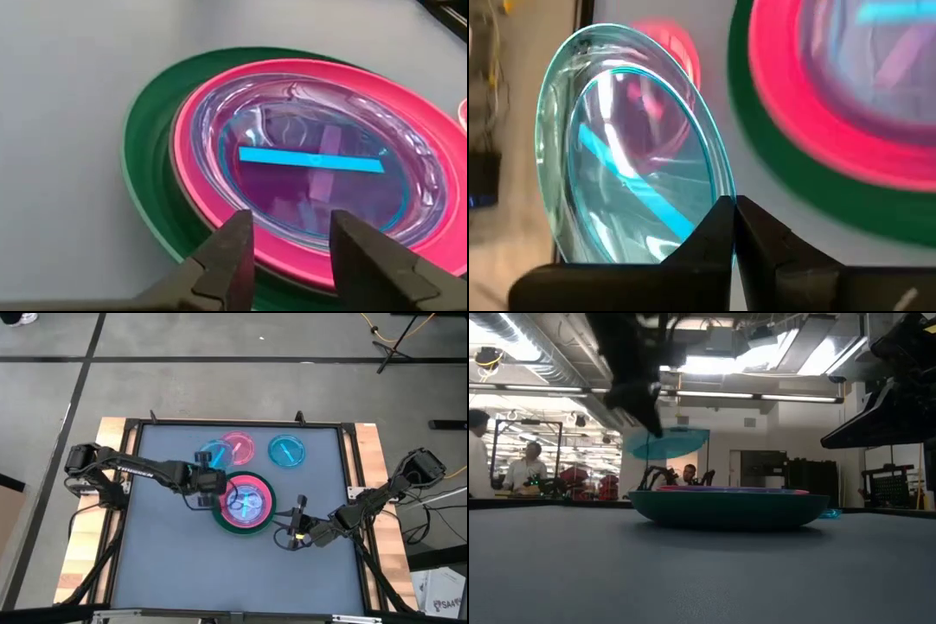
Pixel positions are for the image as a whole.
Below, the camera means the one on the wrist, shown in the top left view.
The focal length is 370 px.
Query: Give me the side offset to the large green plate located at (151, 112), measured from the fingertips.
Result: left by 7.8 cm
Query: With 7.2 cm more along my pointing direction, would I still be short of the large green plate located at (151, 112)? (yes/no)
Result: yes
